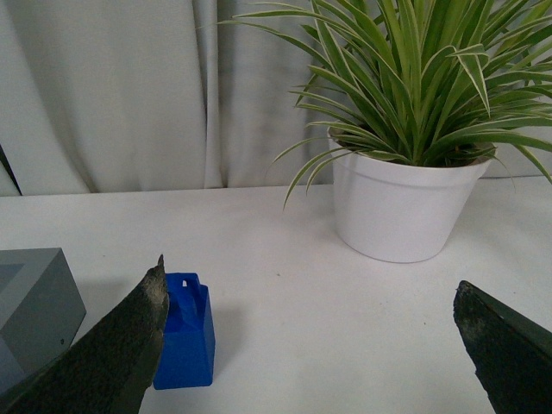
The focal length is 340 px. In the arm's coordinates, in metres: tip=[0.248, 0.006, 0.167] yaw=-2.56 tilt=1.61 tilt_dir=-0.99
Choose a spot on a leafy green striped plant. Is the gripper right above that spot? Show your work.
Leafy green striped plant: at (414, 78)
Spot straight below the gripper: below the image
Gap right in the image ≈ 0.119 m
Gap up in the image ≈ 0.261 m
Image right, in the arm's axes = (cos(yaw), sin(yaw)) = (cos(-2.56), sin(-2.56)) = (-0.836, -0.549)
Image up, in the arm's axes = (-sin(yaw), cos(yaw)) = (0.549, -0.836)
Move = gap right × image right + gap up × image up = 0.119 × (-0.836, -0.549) + 0.261 × (0.549, -0.836) = (0.044, -0.284) m
Goal = tip + move = (0.248, 0.006) + (0.044, -0.284) = (0.292, -0.278) m
Length of the move = √(0.044² + (-0.284)²) = 0.287 m
Lined up (within 0.02 m)? 0.287 ≥ 0.02, so no
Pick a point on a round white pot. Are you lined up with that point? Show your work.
Round white pot: at (400, 207)
Spot straight below the gripper: below the image
Gap right in the image ≈ 0.118 m
Gap up in the image ≈ 0.241 m
Image right, in the arm's axes = (cos(yaw), sin(yaw)) = (cos(-2.56), sin(-2.56)) = (-0.836, -0.549)
Image up, in the arm's axes = (-sin(yaw), cos(yaw)) = (0.549, -0.836)
Move = gap right × image right + gap up × image up = 0.118 × (-0.836, -0.549) + 0.241 × (0.549, -0.836) = (0.034, -0.266) m
Goal = tip + move = (0.248, 0.006) + (0.034, -0.266) = (0.282, -0.260) m
Length of the move = √(0.034² + (-0.266)²) = 0.268 m
Lined up (within 0.02 m)? 0.268 ≥ 0.02, so no
